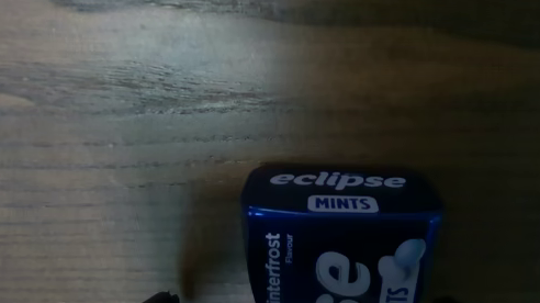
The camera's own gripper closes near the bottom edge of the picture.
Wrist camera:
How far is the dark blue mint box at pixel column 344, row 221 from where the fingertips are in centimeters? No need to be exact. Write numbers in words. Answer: Four centimetres.
